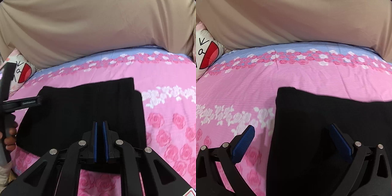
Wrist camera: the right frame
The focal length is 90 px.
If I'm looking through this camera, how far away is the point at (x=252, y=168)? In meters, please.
Roughly 0.112 m from the viewpoint.

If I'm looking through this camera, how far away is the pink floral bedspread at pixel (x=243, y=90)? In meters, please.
Roughly 0.228 m from the viewpoint.

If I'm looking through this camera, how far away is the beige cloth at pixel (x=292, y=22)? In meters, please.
Roughly 0.287 m from the viewpoint.

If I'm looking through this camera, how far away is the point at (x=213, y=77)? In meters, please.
Roughly 0.300 m from the viewpoint.

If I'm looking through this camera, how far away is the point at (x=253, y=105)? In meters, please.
Roughly 0.196 m from the viewpoint.

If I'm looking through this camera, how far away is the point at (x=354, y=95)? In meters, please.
Roughly 0.202 m from the viewpoint.

